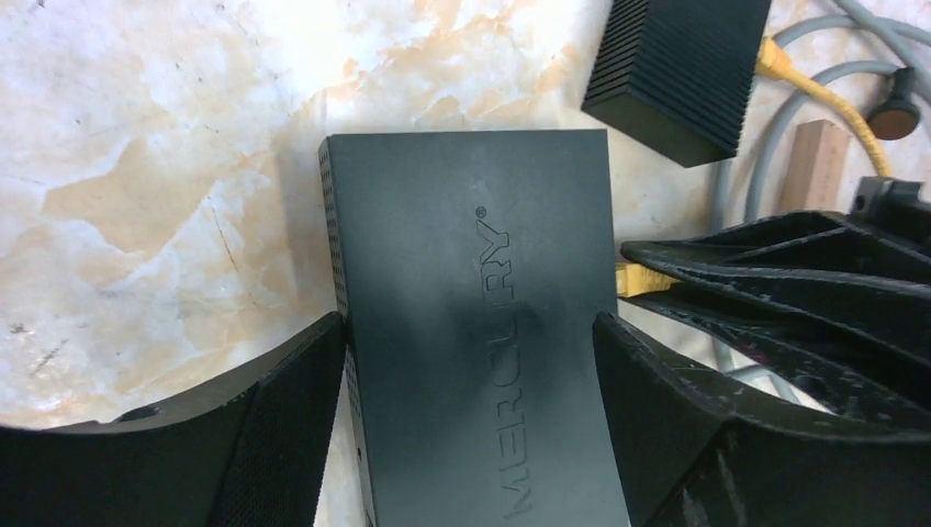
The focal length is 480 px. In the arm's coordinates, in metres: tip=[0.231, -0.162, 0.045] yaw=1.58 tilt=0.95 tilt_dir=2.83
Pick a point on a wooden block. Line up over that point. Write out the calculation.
Wooden block: at (822, 139)
Spot straight below the gripper: (466, 323)
Offset right in the image ≈ 0.207 m
Offset up in the image ≈ 0.087 m
Image right, in the arm's axes = (cos(yaw), sin(yaw)) = (cos(1.58), sin(1.58)) = (-0.009, 1.000)
Image up, in the arm's axes = (-sin(yaw), cos(yaw)) = (-1.000, -0.009)
Move = offset right * image right + offset up * image up = 0.207 * (-0.009, 1.000) + 0.087 * (-1.000, -0.009) = (-0.089, 0.206) m
Target = tip + move = (0.231, -0.162) + (-0.089, 0.206) = (0.142, 0.044) m
Length of the move = sqrt((-0.089)^2 + 0.206^2) = 0.224 m
Lined up already (within 0.02 m)? 0.224 >= 0.02, so no
